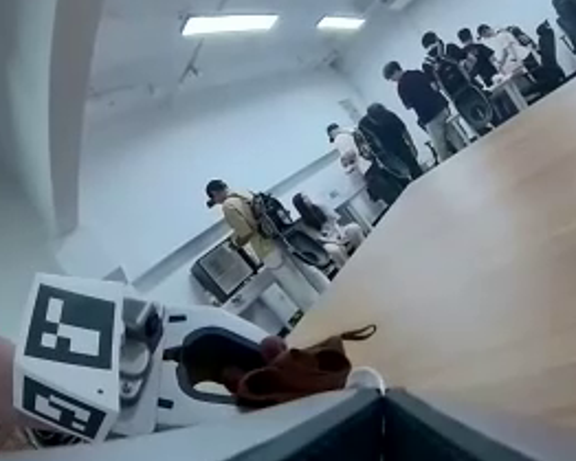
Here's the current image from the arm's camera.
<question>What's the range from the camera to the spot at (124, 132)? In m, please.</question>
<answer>3.40 m, roughly.</answer>
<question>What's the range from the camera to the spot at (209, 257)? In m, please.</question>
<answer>3.28 m, roughly.</answer>
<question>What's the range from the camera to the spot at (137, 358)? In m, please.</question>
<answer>0.22 m, roughly.</answer>
